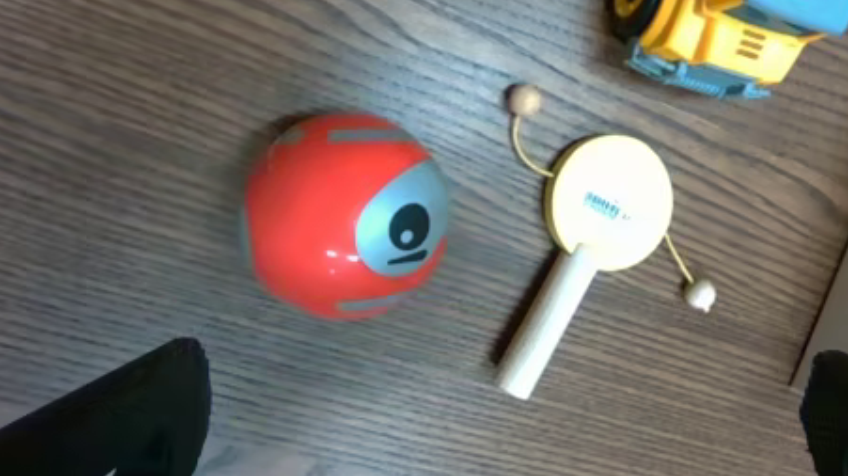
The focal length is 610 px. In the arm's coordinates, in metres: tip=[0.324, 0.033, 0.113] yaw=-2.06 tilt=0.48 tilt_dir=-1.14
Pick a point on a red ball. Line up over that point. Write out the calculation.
Red ball: at (346, 198)
Spot straight below the gripper: (426, 257)
Error right in the image ~ -0.021 m
Error up in the image ~ 0.017 m
Image right, in the arm's axes = (cos(yaw), sin(yaw)) = (cos(-2.06), sin(-2.06)) = (-0.470, -0.883)
Image up, in the arm's axes = (-sin(yaw), cos(yaw)) = (0.883, -0.470)
Move = error right * image right + error up * image up = -0.021 * (-0.470, -0.883) + 0.017 * (0.883, -0.470) = (0.025, 0.011) m
Goal = tip + move = (0.324, 0.033) + (0.025, 0.011) = (0.349, 0.044) m
Distance to move = sqrt(0.025**2 + 0.011**2) = 0.027 m
Lined up to begin with (within 0.02 m)? 0.027 >= 0.02, so no
